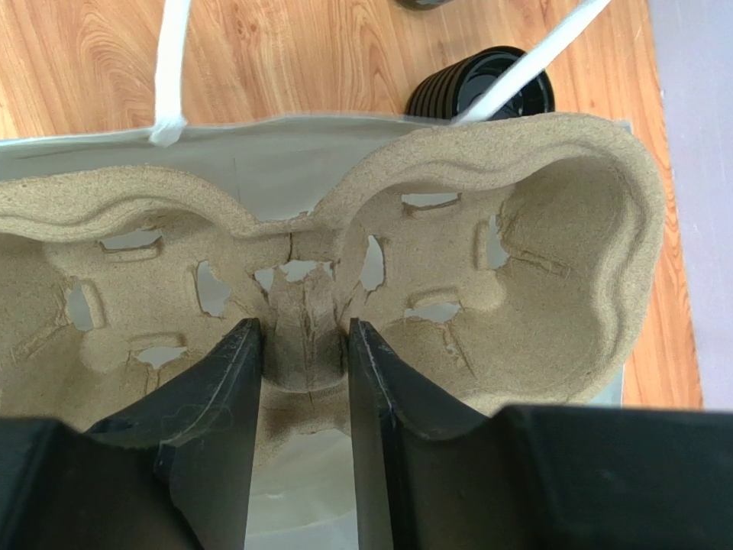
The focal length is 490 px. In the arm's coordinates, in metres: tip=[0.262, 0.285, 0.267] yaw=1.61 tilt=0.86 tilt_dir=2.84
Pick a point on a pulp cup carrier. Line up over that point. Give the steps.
Pulp cup carrier: pixel (553, 229)
Spot straight below the gripper: (300, 329)
Error right in the picture: about 0.080 m
Error up in the picture: about 0.030 m
Picture right, in the arm's axes = (cos(yaw), sin(yaw)) = (cos(1.61), sin(1.61)) = (-0.039, 0.999)
Picture up, in the arm's axes = (-sin(yaw), cos(yaw)) = (-0.999, -0.039)
Move = error right * picture right + error up * picture up = 0.080 * (-0.039, 0.999) + 0.030 * (-0.999, -0.039) = (-0.033, 0.079) m
Target = tip + move = (0.262, 0.285) + (-0.033, 0.079) = (0.229, 0.364) m
Distance to move = sqrt((-0.033)^2 + 0.079^2) = 0.086 m
Lined up before the move (within 0.02 m)? 0.086 >= 0.02, so no
